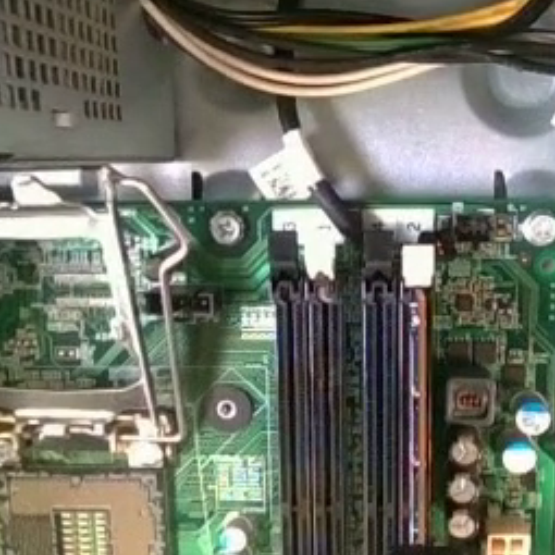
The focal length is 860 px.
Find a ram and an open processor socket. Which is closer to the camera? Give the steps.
Ram: at (421, 438), depth ~ 19.5 cm
Open processor socket: at (85, 549), depth ~ 21.6 cm
Comparison: 19.5 < 21.6
Closer: ram
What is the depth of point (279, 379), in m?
0.200
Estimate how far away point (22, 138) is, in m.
0.121
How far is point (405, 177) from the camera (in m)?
0.204
